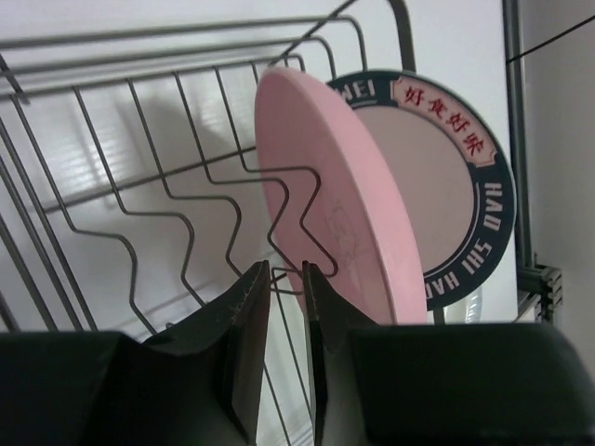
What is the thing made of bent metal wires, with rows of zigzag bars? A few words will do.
A wire dish rack

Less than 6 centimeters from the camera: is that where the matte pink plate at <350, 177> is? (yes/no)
No

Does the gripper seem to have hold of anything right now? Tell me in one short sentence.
No, its black fingers are apart and don't appear to be holding anything.

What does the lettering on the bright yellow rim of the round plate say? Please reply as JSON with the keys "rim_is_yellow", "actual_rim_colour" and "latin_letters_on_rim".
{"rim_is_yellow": false, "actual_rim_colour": "dark teal", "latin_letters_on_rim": "SHI VAI"}

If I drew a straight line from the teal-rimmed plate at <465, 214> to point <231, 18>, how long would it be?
Just about 22.1 centimeters.

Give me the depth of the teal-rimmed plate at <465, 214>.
I'd estimate 23.7 centimeters.

